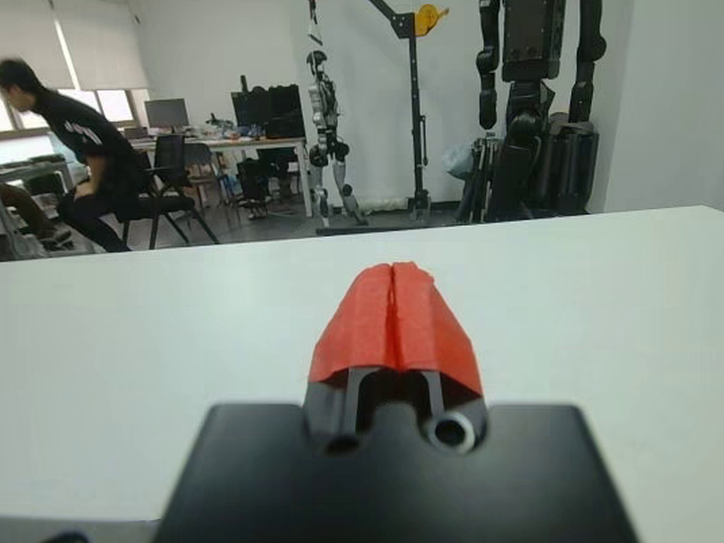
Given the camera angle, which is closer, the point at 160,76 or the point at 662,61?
the point at 662,61

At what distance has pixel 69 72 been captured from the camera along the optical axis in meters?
4.059

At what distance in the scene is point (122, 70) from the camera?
14.532 ft

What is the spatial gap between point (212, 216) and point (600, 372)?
11.731ft

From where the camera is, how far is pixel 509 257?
506 millimetres

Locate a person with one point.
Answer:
(76, 146)

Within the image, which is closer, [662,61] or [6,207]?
[662,61]

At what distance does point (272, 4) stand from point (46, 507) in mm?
4482

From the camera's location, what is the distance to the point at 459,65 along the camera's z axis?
3.012m

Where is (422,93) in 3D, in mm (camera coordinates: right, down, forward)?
(453, -1314, 3113)

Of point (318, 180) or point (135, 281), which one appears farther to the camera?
point (318, 180)

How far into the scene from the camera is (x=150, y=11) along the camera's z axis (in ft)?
13.487

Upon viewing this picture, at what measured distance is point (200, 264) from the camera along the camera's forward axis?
60.8 cm

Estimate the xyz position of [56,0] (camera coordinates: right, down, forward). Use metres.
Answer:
(-2.716, -2.402, 3.902)

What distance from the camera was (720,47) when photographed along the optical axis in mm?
2024

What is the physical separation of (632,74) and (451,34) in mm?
1274

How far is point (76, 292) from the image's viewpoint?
0.547 m

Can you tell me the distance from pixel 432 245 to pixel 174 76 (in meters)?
4.528
